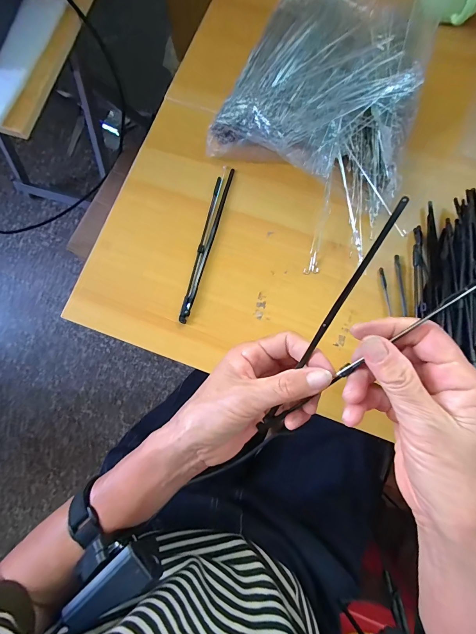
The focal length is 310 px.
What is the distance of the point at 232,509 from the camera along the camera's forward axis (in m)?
0.37

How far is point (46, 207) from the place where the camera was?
37.68 inches

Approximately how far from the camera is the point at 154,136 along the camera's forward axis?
374 millimetres

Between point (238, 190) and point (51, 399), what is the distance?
2.562 feet

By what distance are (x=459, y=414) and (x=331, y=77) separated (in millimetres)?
348

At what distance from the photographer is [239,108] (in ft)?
1.08

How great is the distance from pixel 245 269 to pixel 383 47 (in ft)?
0.89

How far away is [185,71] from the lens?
0.39 m

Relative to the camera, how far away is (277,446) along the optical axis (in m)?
0.42

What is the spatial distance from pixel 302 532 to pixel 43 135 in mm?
1209

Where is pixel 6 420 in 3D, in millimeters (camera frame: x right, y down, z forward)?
(-618, 277, 819)

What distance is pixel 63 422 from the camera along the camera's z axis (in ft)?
2.69

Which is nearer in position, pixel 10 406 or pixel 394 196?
pixel 394 196

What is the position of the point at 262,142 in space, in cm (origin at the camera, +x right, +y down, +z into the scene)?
(2.6, -18.7, 32.9)

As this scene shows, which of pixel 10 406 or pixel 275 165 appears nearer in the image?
pixel 275 165

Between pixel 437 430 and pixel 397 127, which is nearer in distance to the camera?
pixel 437 430

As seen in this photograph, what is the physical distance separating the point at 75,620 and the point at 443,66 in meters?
0.65

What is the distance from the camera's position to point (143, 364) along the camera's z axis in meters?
0.85

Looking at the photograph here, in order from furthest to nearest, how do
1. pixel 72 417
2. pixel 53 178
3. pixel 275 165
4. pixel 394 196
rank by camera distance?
pixel 53 178 → pixel 72 417 → pixel 275 165 → pixel 394 196

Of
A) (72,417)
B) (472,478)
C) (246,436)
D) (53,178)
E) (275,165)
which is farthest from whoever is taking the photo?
(53,178)

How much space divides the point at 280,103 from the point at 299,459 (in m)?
0.43

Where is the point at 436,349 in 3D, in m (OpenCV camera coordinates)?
(0.119, 0.020, 0.184)

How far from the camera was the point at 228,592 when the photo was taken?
0.26 m
